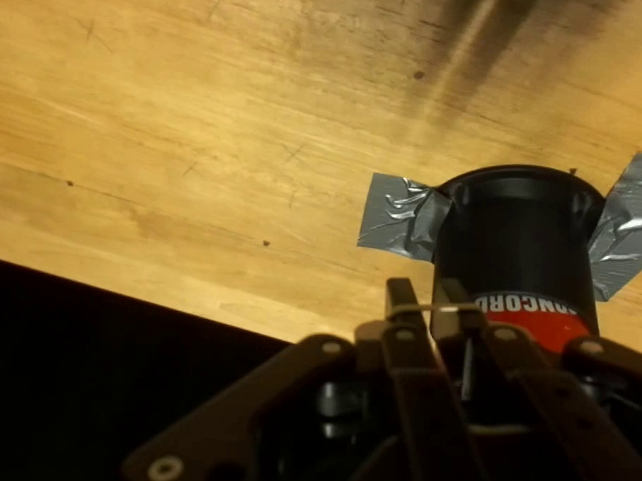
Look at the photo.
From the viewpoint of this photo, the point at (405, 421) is 89 mm away.
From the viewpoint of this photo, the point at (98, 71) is 263 mm away.
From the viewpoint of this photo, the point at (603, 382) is 111 mm away.
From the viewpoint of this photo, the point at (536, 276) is 236 mm away.
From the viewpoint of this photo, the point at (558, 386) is 99 mm away.
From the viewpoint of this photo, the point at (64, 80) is 274 mm away.
